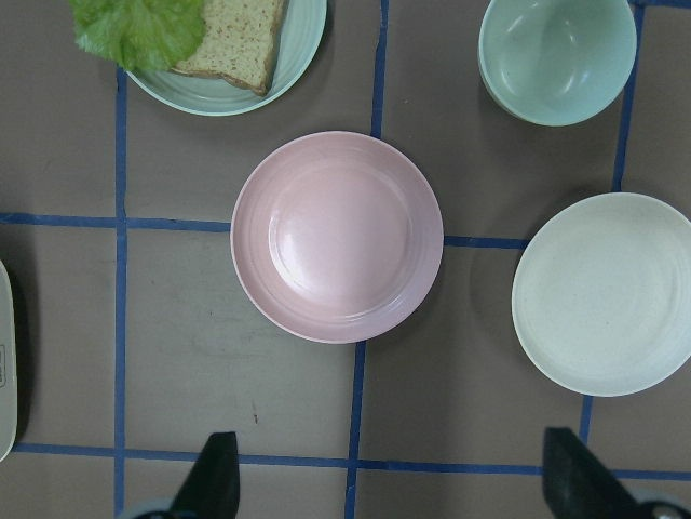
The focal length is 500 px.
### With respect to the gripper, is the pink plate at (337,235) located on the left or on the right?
For alignment with the pink plate at (337,235), the direction of travel is left.

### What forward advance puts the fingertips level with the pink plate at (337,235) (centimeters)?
Measured along the approach axis, the fingertips are short of the pink plate at (337,235) by 33.7 cm.

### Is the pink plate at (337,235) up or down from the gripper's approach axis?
To aim directly at the pink plate at (337,235), the end effector must shift, in its own frame, up.

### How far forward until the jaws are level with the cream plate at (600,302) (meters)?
Counting only the direction the gripper points, the cream plate at (600,302) is ahead of the jaw tips by 0.340 m.

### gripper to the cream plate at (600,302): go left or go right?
Compared with the jaws, the cream plate at (600,302) is off to the right.

